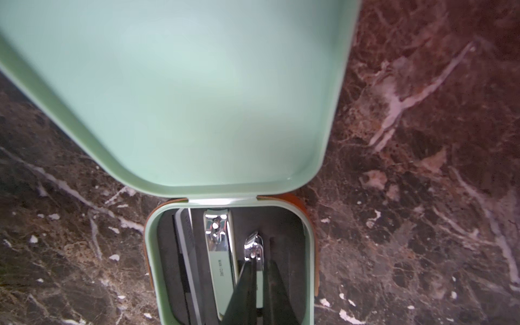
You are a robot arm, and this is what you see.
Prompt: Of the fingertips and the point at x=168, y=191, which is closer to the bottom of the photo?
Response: the fingertips

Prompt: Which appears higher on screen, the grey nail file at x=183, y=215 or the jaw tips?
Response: the grey nail file at x=183, y=215

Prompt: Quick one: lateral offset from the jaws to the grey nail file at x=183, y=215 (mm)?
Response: left: 49mm

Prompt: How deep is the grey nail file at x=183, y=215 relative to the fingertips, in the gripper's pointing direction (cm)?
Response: 3.0cm

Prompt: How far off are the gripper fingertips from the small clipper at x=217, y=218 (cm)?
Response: 3.9cm

